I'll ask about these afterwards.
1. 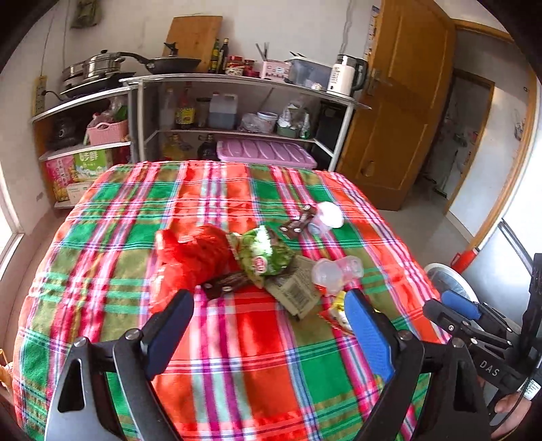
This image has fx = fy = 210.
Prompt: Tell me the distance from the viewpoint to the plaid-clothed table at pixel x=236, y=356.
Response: 15.6 centimetres

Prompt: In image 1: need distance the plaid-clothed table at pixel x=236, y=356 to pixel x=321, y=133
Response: 133.4 centimetres

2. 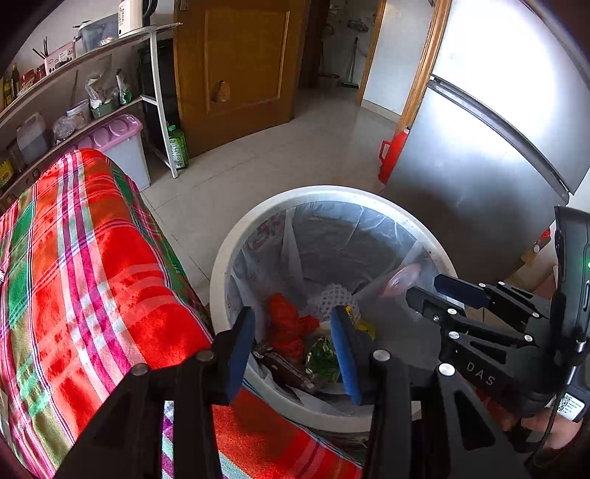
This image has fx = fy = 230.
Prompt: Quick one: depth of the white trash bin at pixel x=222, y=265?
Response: 18.1 centimetres

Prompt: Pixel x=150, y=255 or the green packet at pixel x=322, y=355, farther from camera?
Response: the green packet at pixel x=322, y=355

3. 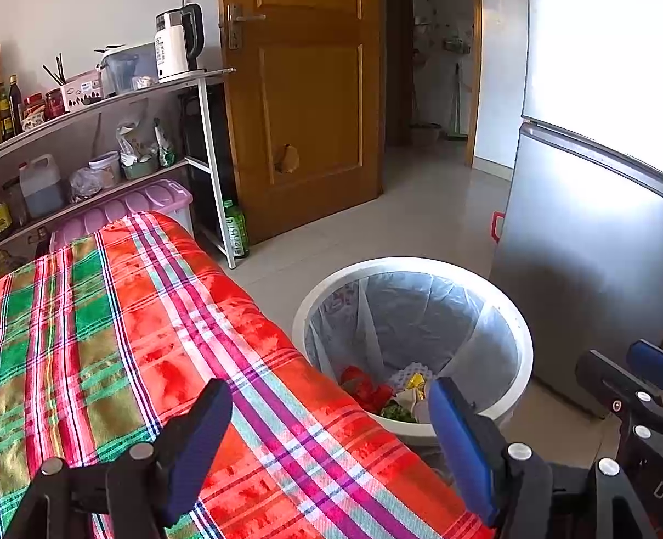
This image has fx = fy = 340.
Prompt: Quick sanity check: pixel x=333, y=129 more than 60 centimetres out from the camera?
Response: yes

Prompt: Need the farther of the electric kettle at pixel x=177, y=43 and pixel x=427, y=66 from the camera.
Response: pixel x=427, y=66

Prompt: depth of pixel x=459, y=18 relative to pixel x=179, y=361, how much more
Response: 246.3 centimetres

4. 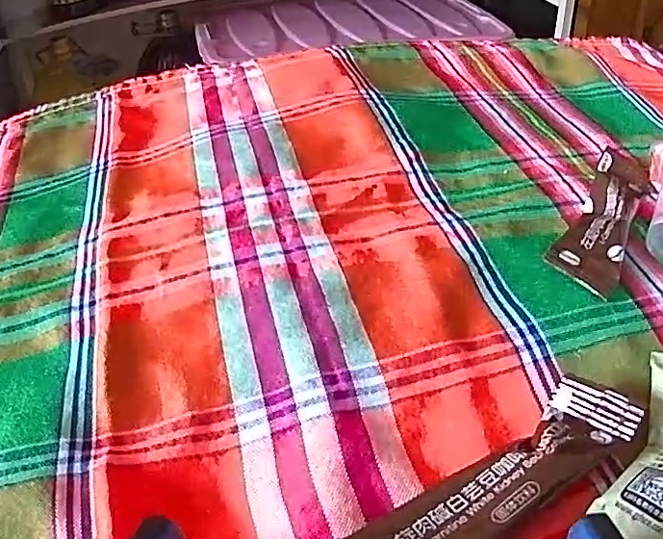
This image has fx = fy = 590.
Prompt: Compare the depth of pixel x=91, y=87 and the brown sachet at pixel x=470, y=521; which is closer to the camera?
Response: the brown sachet at pixel x=470, y=521

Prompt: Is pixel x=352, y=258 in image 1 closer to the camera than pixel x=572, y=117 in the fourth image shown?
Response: yes

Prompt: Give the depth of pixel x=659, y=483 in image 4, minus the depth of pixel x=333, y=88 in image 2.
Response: -221.3 centimetres

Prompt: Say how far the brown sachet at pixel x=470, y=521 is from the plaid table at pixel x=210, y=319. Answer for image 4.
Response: 10.2 centimetres

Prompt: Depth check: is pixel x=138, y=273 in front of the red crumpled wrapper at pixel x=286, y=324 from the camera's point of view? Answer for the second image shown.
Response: yes

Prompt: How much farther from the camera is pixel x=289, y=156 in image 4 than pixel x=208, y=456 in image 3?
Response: 17.1 centimetres

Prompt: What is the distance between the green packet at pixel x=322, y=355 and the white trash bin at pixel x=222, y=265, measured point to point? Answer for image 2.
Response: 16.1 centimetres

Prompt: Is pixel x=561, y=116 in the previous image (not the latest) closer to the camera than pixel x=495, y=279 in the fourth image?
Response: no

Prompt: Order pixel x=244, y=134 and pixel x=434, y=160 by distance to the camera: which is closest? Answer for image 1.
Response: pixel x=244, y=134

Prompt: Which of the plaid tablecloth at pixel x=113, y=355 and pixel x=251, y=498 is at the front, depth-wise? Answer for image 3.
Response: pixel x=251, y=498

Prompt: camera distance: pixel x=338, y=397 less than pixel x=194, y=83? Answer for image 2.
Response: yes

